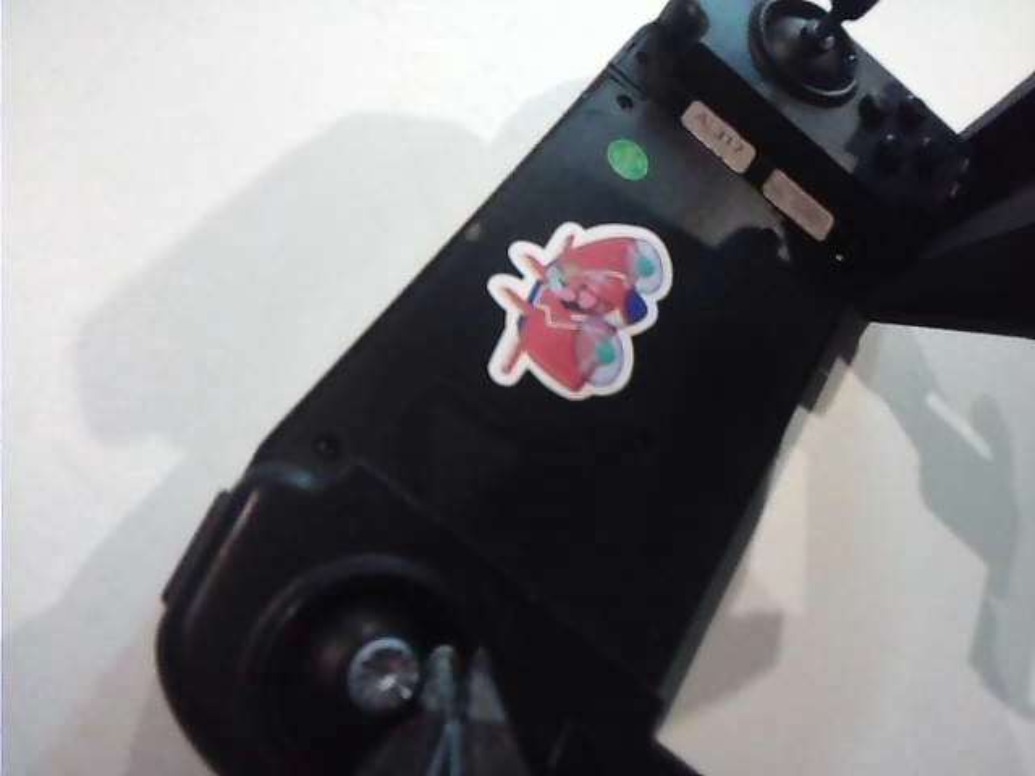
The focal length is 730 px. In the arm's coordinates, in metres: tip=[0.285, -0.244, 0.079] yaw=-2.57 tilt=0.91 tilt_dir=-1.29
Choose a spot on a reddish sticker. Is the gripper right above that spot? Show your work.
Reddish sticker: at (587, 291)
Where the gripper would land: (387, 674)
Offset right in the image ≈ 0.028 m
Offset up in the image ≈ 0.072 m
Image right, in the arm's axes = (cos(yaw), sin(yaw)) = (cos(-2.57), sin(-2.57)) = (-0.841, -0.541)
Image up, in the arm's axes = (-sin(yaw), cos(yaw)) = (0.541, -0.841)
Move = offset right · image right + offset up · image up = 0.028 · (-0.841, -0.541) + 0.072 · (0.541, -0.841) = (0.015, -0.076) m
Target = tip + move = (0.285, -0.244) + (0.015, -0.076) = (0.300, -0.320) m
Length of the move = √(0.015² + (-0.076)²) = 0.077 m
Lined up (within 0.02 m)? 0.077 ≥ 0.02, so no
